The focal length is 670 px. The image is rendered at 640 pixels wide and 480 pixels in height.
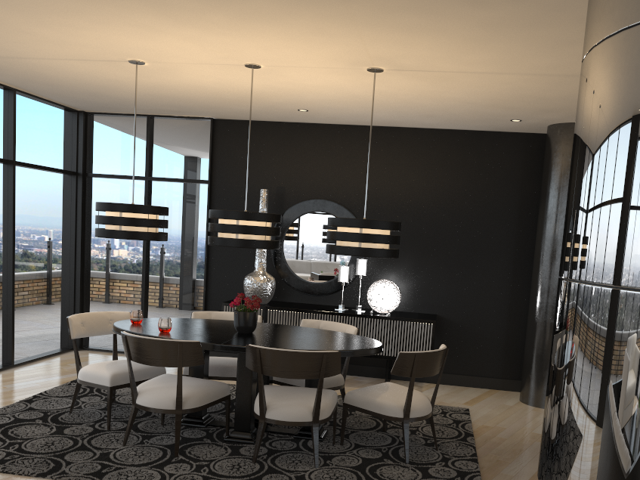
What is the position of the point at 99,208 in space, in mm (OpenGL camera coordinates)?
(-1630, 227, -5051)

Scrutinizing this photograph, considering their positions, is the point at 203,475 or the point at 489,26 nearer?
the point at 489,26

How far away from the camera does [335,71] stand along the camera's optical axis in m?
5.04

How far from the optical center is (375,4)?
3554 mm

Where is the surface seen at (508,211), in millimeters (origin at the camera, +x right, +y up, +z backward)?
(1986, 300, -7056)

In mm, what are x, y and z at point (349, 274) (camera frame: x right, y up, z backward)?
(325, -384, -7335)

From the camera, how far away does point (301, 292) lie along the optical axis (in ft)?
24.4

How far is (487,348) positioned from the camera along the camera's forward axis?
7.08 metres

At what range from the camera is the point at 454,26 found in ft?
12.5

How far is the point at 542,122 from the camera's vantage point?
21.1 feet

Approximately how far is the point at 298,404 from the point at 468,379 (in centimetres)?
326

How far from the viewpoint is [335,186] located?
7.39 meters

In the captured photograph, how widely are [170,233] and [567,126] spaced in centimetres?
436

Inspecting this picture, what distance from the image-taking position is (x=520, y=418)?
5.91 m

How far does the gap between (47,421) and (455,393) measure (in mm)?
3898

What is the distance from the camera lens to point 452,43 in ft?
13.5

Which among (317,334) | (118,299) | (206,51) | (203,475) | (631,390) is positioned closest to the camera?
(631,390)

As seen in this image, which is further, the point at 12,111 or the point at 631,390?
the point at 12,111

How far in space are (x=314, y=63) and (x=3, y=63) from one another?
264 cm

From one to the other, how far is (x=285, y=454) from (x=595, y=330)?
333 centimetres

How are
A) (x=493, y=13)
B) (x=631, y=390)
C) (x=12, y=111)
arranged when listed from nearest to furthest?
(x=631, y=390) → (x=493, y=13) → (x=12, y=111)

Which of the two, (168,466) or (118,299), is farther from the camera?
(118,299)

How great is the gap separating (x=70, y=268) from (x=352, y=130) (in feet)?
11.8
